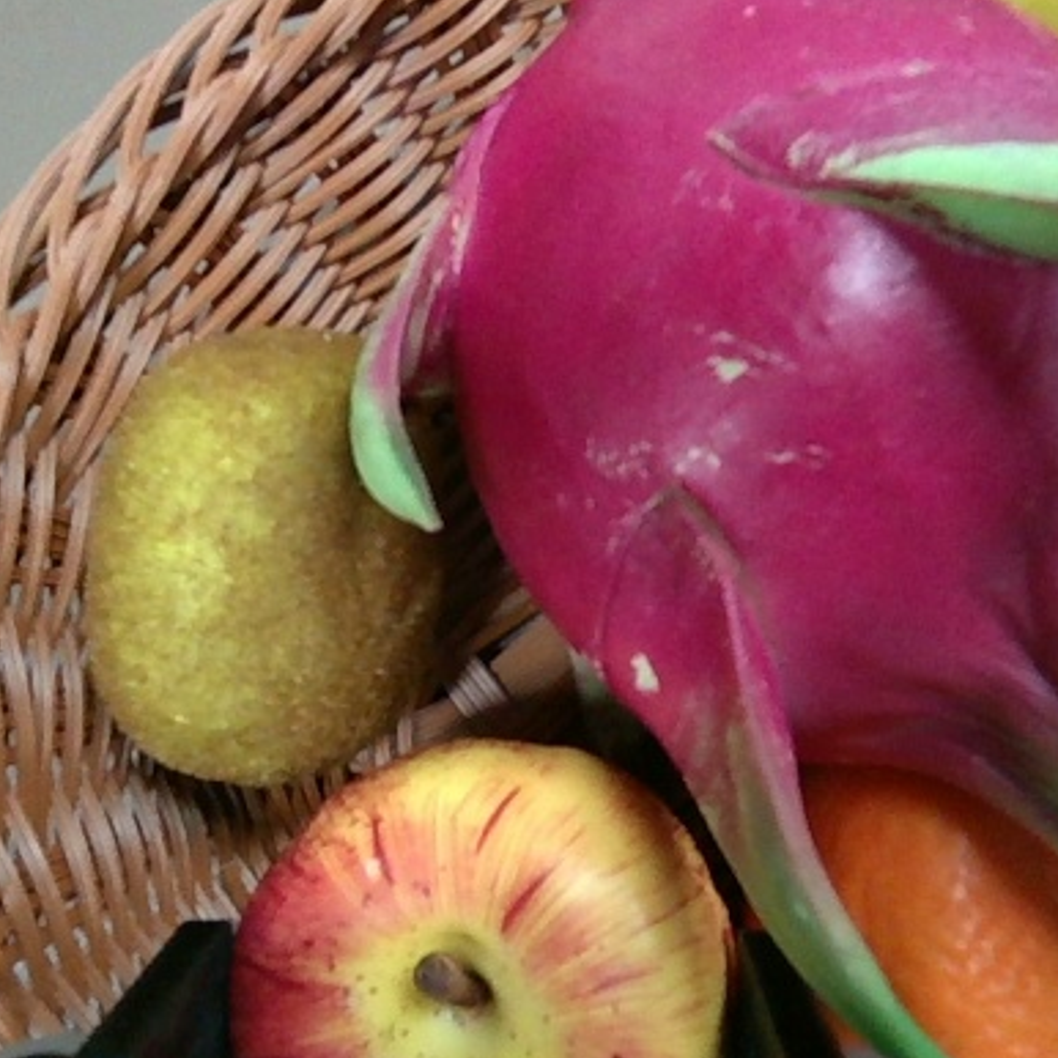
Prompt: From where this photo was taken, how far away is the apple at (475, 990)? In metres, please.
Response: The camera is 0.137m from the apple at (475, 990).

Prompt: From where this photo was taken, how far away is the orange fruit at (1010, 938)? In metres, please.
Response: The camera is 0.132m from the orange fruit at (1010, 938).

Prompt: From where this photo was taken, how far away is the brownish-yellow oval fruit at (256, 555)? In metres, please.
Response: The camera is 0.141m from the brownish-yellow oval fruit at (256, 555).

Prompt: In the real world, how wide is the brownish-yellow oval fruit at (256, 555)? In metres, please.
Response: Just about 0.049m.

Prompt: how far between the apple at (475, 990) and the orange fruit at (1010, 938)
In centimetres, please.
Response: Estimated: 6.8cm.

